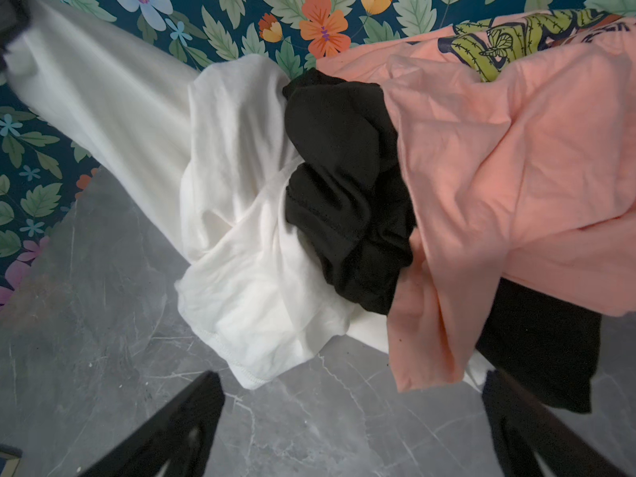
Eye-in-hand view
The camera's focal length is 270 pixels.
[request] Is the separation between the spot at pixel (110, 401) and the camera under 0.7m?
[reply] yes
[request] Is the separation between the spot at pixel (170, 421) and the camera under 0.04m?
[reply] no
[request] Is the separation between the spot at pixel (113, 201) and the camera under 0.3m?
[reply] no
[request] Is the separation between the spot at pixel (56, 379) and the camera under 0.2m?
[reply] no
